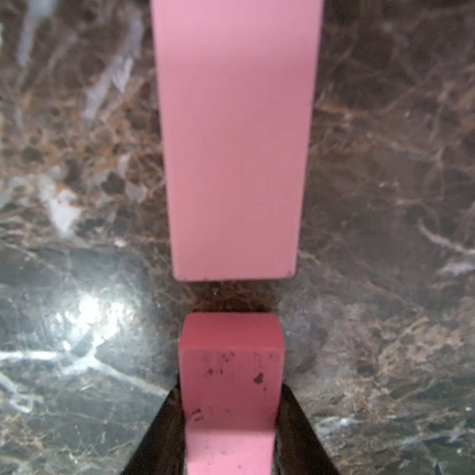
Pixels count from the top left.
Query: Distance, please: fingertips to the light pink block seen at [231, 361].
[a] 1.5 centimeters [b] 3.0 centimeters
Result: b
